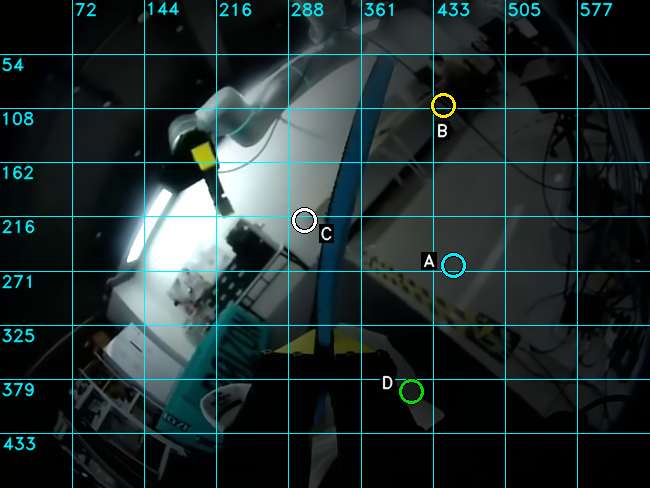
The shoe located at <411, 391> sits 0.12 metres from the camera.
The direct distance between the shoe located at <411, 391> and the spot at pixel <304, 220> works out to 2.89 metres.
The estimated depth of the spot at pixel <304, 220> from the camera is 2.95 metres.
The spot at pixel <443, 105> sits 2.49 metres from the camera.
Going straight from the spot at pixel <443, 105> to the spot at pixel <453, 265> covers 2.92 metres.
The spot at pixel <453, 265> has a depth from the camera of 1.24 metres.
